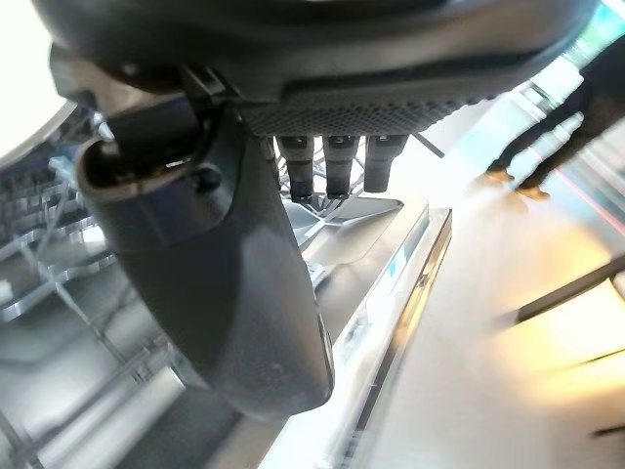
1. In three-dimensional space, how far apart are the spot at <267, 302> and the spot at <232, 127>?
In the real scene, the spot at <267, 302> and the spot at <232, 127> are separated by 4 centimetres, point to point.
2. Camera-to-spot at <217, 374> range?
Along the camera's viewing axis, the spot at <217, 374> is 8 centimetres out.
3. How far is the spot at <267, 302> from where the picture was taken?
The spot at <267, 302> is at a depth of 7 centimetres.
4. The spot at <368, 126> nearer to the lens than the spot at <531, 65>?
nope
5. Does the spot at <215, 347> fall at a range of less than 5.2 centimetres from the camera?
nope
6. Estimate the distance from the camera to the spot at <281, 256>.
From the viewpoint of this photo, the spot at <281, 256> is 7 centimetres away.
